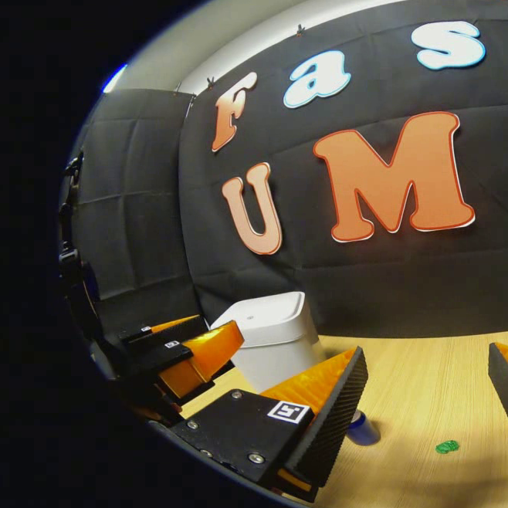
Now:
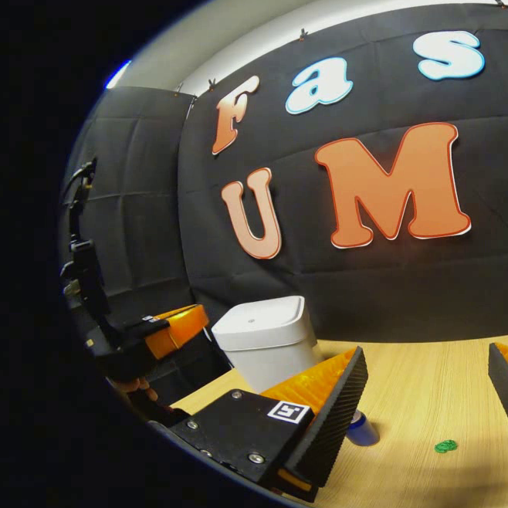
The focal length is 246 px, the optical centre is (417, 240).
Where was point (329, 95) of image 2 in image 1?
[327, 88]
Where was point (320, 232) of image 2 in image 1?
[321, 227]
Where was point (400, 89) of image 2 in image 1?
[399, 80]
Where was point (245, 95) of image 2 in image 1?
[243, 91]
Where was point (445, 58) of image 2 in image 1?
[445, 48]
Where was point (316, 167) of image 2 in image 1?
[316, 161]
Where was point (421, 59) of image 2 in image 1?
[420, 50]
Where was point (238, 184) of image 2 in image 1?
[237, 180]
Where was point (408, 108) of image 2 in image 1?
[407, 98]
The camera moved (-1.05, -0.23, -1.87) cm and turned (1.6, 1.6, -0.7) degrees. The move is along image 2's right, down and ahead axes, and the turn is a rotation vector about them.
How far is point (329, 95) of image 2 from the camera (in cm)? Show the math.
In image 1: (327, 88)
Lens distortion: too large to triangulate
Depth ≈ 58.6 cm
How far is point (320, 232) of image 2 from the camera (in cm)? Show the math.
In image 1: (321, 227)
Lens distortion: too large to triangulate
Depth ≈ 66.9 cm
